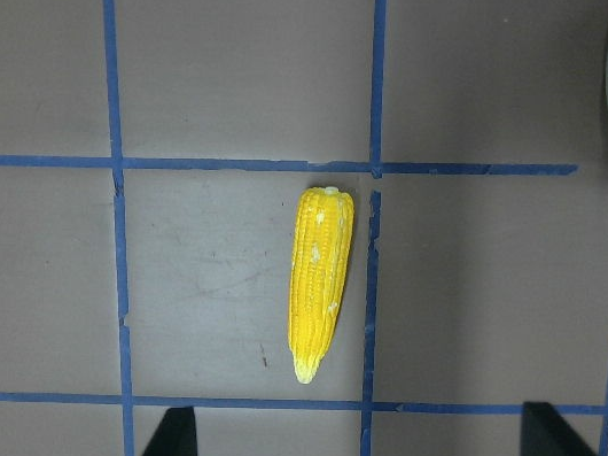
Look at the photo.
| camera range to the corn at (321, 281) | 0.454 m |
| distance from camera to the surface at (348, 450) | 0.536 m |
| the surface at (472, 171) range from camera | 0.480 m |
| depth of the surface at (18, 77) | 0.476 m |
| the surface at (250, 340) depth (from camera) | 0.517 m |
